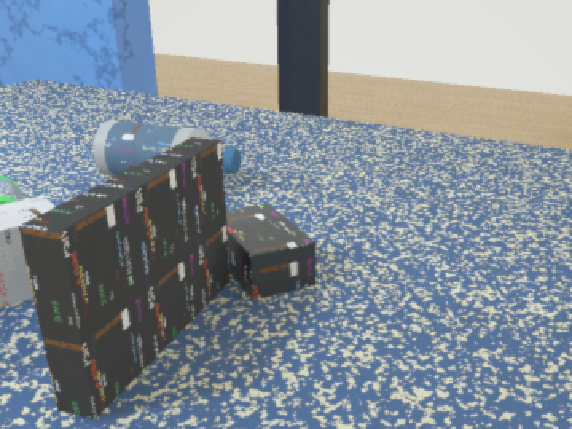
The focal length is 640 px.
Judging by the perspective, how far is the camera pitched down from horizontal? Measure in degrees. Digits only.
22
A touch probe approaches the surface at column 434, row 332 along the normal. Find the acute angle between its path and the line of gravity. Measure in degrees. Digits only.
0
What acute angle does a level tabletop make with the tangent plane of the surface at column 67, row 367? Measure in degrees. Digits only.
90
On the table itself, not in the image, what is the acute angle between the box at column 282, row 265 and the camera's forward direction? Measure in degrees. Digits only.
24
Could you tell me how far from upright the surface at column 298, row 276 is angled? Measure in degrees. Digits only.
0
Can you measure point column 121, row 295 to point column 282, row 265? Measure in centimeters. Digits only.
16
